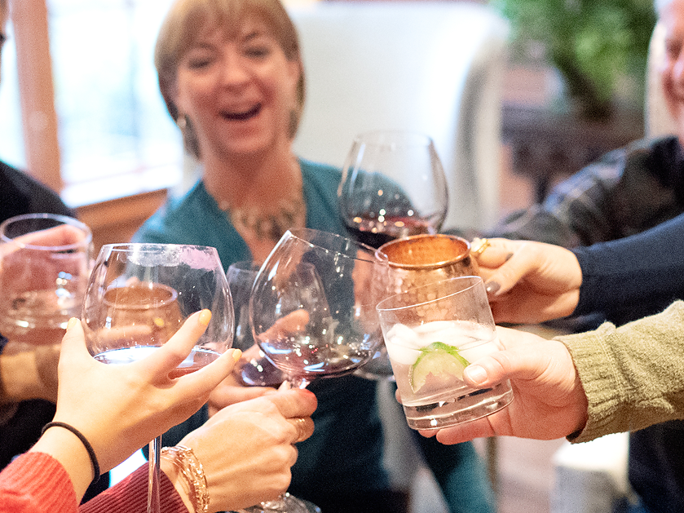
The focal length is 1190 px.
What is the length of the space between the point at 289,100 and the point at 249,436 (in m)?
0.75

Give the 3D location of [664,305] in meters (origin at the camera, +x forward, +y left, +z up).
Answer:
(1.26, -0.33, -0.05)

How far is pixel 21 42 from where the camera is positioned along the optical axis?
3.33m

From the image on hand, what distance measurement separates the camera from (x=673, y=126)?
6.11 feet

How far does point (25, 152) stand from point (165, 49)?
181 cm

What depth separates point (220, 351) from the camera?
0.95m

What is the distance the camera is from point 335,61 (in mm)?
2362

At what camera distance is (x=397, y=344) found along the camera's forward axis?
95cm

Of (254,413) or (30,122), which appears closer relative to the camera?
(254,413)

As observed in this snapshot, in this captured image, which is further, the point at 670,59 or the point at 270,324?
the point at 670,59

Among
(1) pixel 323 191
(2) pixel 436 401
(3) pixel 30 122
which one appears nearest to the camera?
(2) pixel 436 401

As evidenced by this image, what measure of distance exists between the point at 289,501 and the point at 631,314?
0.41 meters

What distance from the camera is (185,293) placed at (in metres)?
0.94

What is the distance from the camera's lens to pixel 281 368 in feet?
3.55

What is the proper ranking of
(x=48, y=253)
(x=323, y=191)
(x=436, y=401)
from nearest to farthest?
(x=436, y=401), (x=48, y=253), (x=323, y=191)

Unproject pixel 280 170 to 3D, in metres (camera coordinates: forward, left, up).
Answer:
(1.58, 0.08, 0.11)

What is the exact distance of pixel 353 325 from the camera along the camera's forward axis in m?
1.09

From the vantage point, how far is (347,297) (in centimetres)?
108

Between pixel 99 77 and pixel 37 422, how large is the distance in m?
2.72

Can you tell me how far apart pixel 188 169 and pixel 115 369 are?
92 centimetres

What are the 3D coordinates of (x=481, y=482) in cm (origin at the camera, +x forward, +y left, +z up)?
(160, -19, -30)

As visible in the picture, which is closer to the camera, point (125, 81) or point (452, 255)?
point (452, 255)

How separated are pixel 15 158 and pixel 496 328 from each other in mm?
2571
